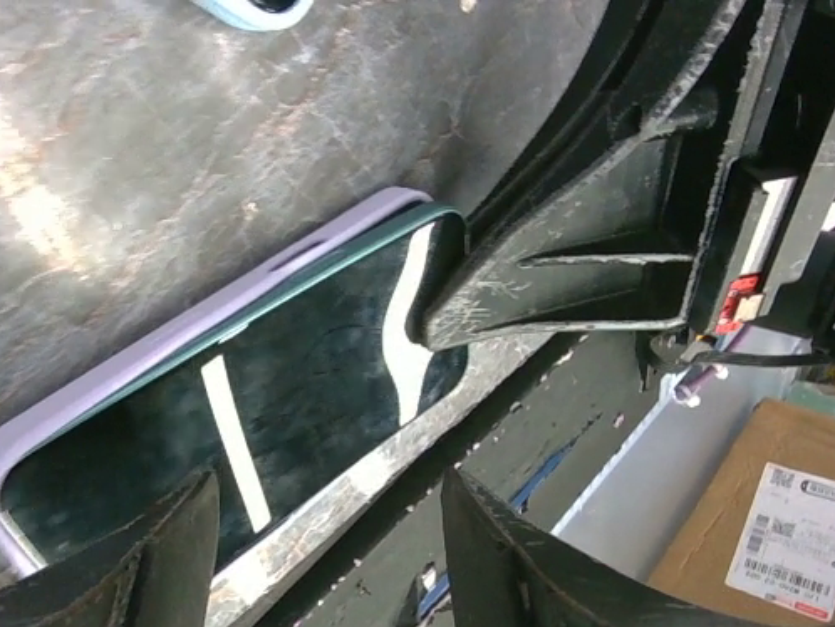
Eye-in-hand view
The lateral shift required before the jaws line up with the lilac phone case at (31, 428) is 6.4 cm to the left.
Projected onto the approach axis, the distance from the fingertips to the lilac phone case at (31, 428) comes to 0.5 cm.
